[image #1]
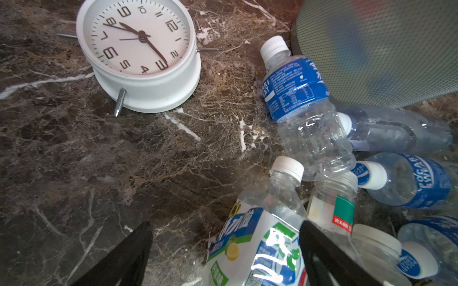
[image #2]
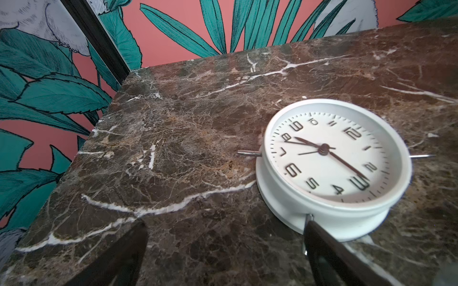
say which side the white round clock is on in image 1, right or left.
left
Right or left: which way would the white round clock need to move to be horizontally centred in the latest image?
left
